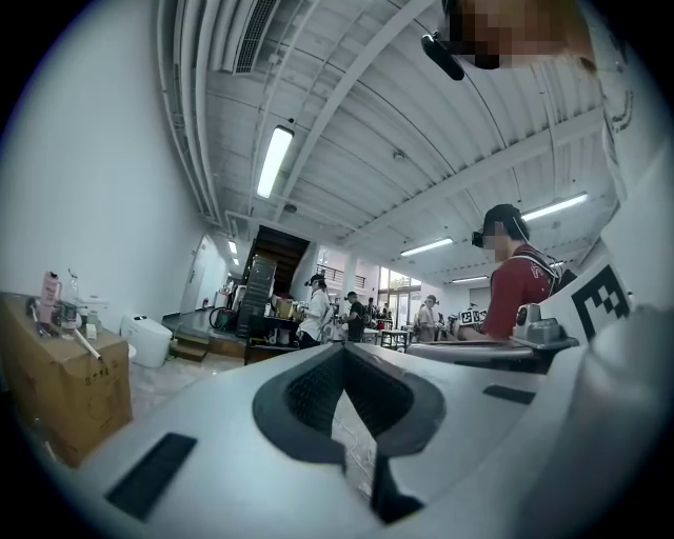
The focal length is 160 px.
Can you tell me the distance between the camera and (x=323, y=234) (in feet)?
11.458

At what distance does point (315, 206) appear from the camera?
2.696m

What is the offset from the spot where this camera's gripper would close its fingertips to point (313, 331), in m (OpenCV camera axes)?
(-0.312, 0.708, 1.677)

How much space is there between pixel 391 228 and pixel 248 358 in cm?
352.3

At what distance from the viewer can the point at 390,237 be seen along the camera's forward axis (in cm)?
334.2

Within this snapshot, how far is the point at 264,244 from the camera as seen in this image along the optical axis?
362.8 centimetres

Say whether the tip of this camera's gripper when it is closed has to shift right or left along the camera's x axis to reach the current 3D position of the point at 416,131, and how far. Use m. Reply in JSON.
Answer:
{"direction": "right", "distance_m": 0.755}

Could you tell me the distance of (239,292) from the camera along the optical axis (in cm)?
337.6

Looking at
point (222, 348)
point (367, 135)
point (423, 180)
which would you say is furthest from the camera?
point (222, 348)

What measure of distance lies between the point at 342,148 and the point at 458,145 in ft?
4.171

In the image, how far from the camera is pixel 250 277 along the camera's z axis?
2855 mm

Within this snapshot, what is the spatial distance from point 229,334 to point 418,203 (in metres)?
3.895

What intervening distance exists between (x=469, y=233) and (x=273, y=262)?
399.5cm

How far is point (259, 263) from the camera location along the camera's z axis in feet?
9.887

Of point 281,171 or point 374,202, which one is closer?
point 281,171

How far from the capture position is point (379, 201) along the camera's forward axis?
92.10 inches

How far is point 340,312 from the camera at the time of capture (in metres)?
3.589

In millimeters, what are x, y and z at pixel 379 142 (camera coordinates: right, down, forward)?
(432, -1327, 1419)

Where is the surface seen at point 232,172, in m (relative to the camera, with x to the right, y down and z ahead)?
(-1.638, -1.455, 1.959)

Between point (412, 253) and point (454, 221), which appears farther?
point (412, 253)

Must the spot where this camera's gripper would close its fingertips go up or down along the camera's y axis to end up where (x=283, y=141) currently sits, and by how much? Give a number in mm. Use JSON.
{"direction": "up", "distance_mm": 1209}

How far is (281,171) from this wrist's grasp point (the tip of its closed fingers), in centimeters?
244.5

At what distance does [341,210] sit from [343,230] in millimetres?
689

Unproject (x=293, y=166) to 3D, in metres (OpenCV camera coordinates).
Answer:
(-0.608, -1.330, 1.871)

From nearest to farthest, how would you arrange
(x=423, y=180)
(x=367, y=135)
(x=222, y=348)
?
1. (x=367, y=135)
2. (x=423, y=180)
3. (x=222, y=348)

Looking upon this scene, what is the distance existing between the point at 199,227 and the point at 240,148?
2.231m

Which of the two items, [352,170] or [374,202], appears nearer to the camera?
[352,170]
